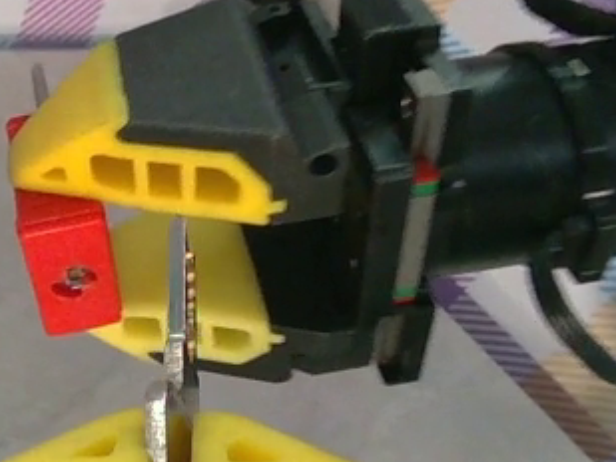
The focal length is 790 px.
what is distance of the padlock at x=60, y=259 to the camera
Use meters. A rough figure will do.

Approx. 0.18 meters.

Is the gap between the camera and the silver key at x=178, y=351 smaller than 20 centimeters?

Yep.

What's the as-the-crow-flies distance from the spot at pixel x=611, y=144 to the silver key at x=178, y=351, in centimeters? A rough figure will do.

Approx. 13 centimeters.

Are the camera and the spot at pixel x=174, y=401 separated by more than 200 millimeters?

Nope.

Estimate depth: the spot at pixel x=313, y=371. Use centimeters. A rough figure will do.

Approx. 21 centimeters.

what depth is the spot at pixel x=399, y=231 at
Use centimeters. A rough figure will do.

Approx. 18 centimeters.

